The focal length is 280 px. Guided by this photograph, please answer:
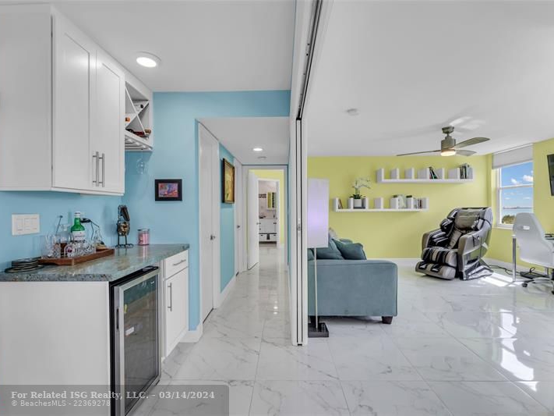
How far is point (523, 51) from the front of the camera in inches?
80.7

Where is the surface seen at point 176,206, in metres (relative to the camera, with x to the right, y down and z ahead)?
(-0.94, -0.02, 2.61)

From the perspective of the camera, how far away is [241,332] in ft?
9.01

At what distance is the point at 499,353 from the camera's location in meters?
2.31

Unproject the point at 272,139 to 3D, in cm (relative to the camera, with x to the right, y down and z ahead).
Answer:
(-6, -84, 340)

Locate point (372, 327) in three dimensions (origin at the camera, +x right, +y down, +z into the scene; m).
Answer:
(0.98, 1.23, 2.85)

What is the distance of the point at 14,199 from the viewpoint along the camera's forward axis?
164 centimetres

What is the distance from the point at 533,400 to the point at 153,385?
2.49 meters

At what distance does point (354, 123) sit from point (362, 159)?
8.12 feet

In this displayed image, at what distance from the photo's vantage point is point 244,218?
5.22 m

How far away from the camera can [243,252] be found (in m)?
5.31

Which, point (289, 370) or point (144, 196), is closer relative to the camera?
point (289, 370)

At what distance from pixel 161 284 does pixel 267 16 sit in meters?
1.91

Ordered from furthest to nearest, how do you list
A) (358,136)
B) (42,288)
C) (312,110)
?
1. (358,136)
2. (312,110)
3. (42,288)

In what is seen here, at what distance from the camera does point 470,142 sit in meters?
3.63

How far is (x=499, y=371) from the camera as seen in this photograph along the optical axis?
2067mm

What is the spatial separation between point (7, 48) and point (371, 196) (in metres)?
5.85

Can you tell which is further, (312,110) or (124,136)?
(312,110)

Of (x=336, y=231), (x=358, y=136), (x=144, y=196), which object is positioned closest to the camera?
(x=144, y=196)

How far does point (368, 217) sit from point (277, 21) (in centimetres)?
508

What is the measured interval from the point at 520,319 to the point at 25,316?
14.1ft

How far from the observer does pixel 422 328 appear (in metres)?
2.82

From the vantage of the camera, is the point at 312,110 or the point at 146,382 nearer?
the point at 146,382
